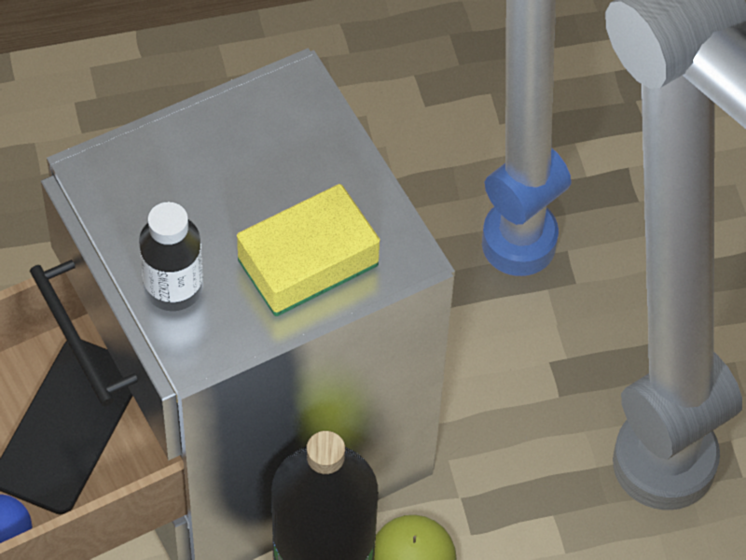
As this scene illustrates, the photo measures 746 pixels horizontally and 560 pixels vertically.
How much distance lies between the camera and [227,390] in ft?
6.534

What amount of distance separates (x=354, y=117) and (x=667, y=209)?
0.279 metres

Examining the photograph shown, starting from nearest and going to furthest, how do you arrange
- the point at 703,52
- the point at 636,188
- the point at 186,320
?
the point at 703,52 < the point at 186,320 < the point at 636,188

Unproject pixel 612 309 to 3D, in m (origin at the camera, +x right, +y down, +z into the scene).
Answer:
(0.231, 0.028, 2.433)

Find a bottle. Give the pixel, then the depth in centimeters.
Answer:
(171, 259), 194.1 centimeters

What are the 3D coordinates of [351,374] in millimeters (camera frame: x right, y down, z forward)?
(-18, 78, 2080)

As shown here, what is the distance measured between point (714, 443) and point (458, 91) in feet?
1.557

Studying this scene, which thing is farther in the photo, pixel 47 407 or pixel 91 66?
pixel 91 66

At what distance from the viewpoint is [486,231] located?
95.88 inches

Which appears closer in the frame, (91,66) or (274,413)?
(274,413)

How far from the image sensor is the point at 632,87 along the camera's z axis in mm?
2567

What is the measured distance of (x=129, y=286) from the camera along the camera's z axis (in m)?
2.015

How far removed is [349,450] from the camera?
81.53 inches

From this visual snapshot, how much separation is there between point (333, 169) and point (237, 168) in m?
0.079

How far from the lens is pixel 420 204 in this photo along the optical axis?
248.8 cm

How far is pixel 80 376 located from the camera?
2.226m

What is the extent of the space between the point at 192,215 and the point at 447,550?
405 mm

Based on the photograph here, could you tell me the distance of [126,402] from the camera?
221.5cm
